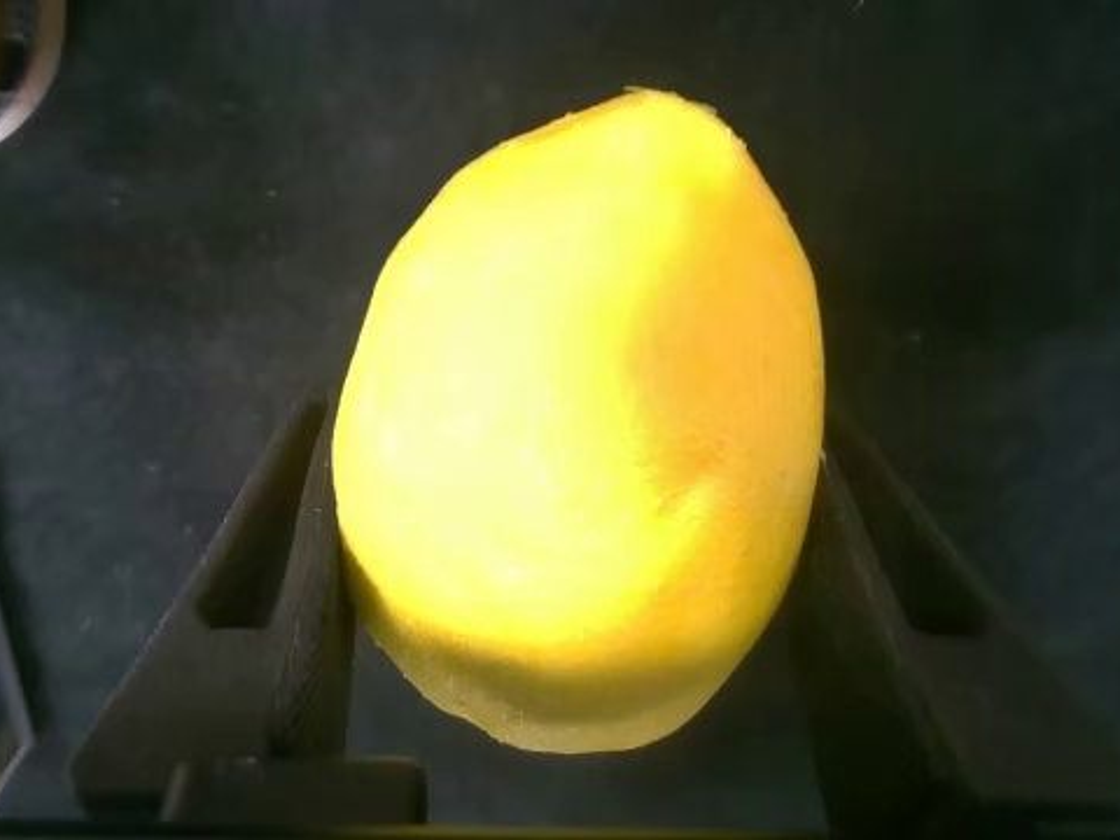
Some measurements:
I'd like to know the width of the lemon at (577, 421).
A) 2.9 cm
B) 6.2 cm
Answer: B
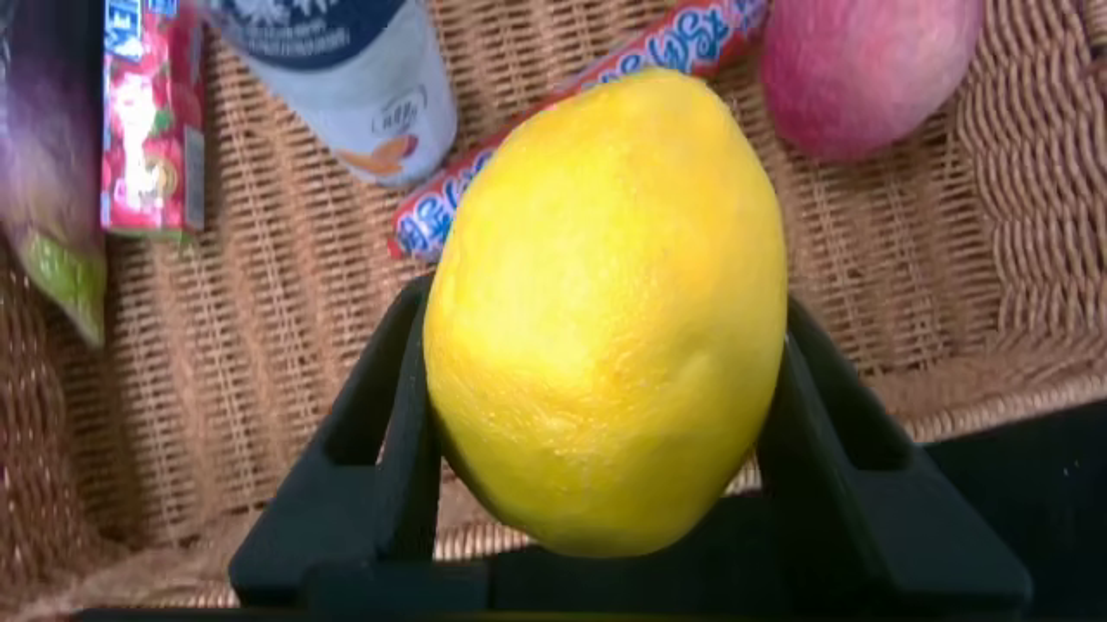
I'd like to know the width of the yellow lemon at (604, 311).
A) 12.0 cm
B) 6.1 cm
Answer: B
